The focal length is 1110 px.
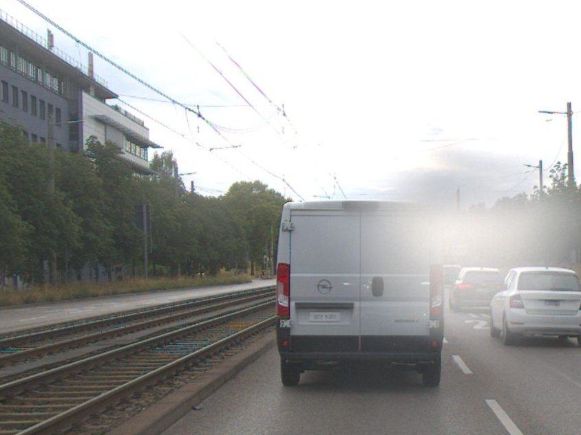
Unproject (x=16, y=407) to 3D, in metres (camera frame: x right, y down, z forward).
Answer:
(-2.99, 2.00, 12.49)

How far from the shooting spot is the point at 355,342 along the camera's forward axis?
12.5 meters

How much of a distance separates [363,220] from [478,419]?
9.34 ft

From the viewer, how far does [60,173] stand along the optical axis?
2707 inches

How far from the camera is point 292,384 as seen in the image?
12.9m

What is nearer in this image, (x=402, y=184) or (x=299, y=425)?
(x=299, y=425)

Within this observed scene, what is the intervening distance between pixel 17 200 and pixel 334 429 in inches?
2290

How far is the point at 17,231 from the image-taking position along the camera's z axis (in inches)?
2370

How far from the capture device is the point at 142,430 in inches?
367

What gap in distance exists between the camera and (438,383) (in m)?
13.0

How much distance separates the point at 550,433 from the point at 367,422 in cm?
184

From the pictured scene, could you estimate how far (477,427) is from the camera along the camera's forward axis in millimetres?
10287

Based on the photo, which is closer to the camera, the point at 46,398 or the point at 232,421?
the point at 232,421

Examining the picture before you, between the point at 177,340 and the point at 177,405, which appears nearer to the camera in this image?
the point at 177,405

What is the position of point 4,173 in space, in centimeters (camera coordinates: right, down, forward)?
(-1442, -209, 5817)

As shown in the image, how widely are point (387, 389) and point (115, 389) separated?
11.7 feet

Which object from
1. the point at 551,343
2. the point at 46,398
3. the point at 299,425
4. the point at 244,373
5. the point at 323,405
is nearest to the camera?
the point at 299,425

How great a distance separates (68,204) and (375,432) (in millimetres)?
65471

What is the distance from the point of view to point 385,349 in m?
12.5

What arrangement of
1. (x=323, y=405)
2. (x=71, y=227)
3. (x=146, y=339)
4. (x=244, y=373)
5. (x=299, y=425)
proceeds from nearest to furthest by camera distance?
(x=299, y=425) → (x=323, y=405) → (x=244, y=373) → (x=146, y=339) → (x=71, y=227)

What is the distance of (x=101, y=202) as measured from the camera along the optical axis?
3212 inches

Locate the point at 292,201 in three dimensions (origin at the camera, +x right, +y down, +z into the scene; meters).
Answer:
(0.03, -0.18, 12.68)

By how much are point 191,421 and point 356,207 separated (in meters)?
3.21
